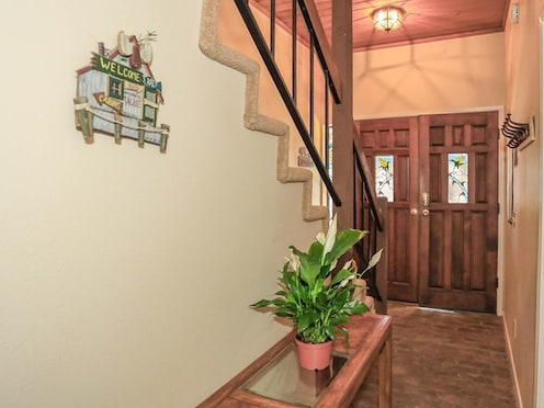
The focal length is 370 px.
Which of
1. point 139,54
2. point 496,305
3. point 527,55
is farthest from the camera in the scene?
point 496,305

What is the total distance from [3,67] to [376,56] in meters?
4.17

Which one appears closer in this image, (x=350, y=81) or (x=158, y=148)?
(x=158, y=148)

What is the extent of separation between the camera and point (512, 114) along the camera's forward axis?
280 centimetres

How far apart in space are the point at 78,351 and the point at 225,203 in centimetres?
63

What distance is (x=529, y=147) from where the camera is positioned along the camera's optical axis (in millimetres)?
1936

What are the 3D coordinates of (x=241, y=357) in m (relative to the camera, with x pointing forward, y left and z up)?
(1.48, 0.11, -0.60)

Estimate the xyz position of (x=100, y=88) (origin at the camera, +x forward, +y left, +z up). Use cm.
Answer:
(94, 41, 28)

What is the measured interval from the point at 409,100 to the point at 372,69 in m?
0.60

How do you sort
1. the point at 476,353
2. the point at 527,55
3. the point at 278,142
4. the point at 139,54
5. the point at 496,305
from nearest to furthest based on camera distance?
1. the point at 139,54
2. the point at 278,142
3. the point at 527,55
4. the point at 476,353
5. the point at 496,305

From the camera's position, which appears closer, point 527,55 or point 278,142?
point 278,142

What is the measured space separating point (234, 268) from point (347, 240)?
1.45 ft

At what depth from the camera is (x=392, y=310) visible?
392 cm

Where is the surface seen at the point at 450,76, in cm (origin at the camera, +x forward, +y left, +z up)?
(387, -194, 139)

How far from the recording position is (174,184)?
1.17 meters

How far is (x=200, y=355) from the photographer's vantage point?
1.29 m

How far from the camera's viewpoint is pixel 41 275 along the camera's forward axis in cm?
86

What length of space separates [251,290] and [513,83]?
2724 mm

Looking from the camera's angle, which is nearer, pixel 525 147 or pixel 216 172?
pixel 216 172

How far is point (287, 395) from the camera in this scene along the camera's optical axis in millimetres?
1264

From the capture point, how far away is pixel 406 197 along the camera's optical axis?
13.5 feet

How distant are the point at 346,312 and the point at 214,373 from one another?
52 cm

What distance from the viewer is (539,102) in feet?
5.13
